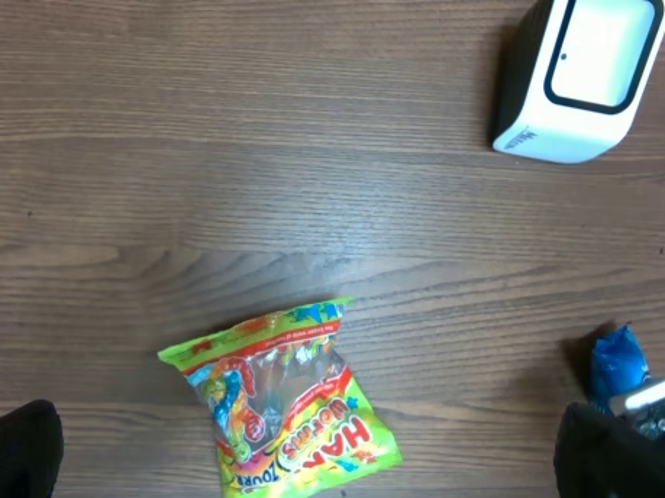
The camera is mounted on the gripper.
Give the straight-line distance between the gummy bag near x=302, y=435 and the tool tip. 0.276 metres
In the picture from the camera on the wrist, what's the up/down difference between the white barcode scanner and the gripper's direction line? 0.065 metres up
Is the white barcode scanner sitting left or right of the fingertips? right
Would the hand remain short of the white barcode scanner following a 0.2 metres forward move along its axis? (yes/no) yes
